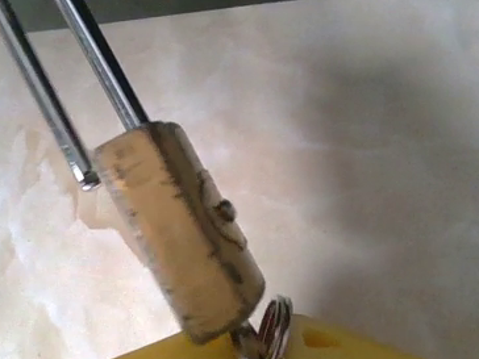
**Question:** What's the lateral misalignment of the small brass padlock @ (x=182, y=233) relative to the jaws?
**Answer:** 1 cm to the left or so.

